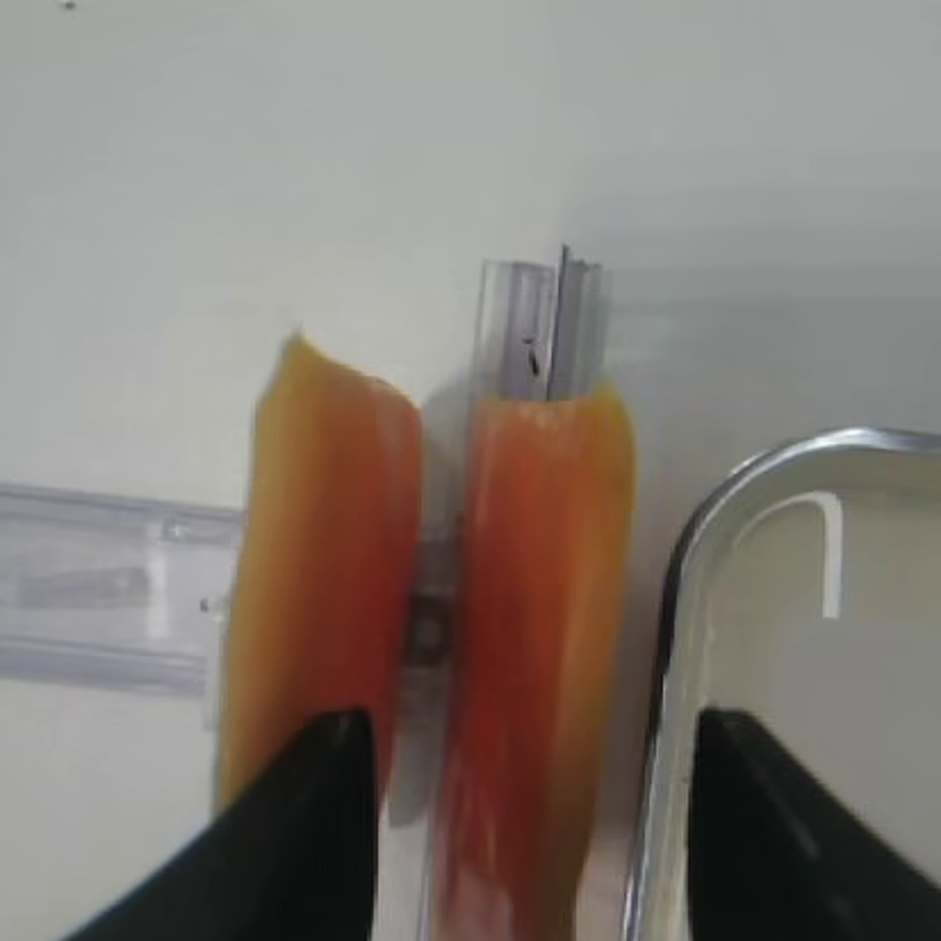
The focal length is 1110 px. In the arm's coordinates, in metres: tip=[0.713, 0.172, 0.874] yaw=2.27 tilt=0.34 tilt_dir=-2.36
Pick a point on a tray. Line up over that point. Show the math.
Tray: at (659, 755)
Where the gripper would land: (534, 756)
Gap right in the picture ≈ 0.021 m
Gap up in the picture ≈ -0.020 m
Picture right, in the arm's axes = (cos(yaw), sin(yaw)) = (cos(2.27), sin(2.27)) = (-0.644, 0.765)
Picture up, in the arm's axes = (-sin(yaw), cos(yaw)) = (-0.765, -0.644)
Move = gap right · picture right + gap up · picture up = 0.021 · (-0.644, 0.765) + (-0.020) · (-0.765, -0.644) = (0.002, 0.029) m
Target = tip + move = (0.713, 0.172) + (0.002, 0.029) = (0.715, 0.201) m
Length of the move = √(0.002² + 0.029²) = 0.029 m
Already lined up (within 0.02 m)? 0.029 ≥ 0.02, so no
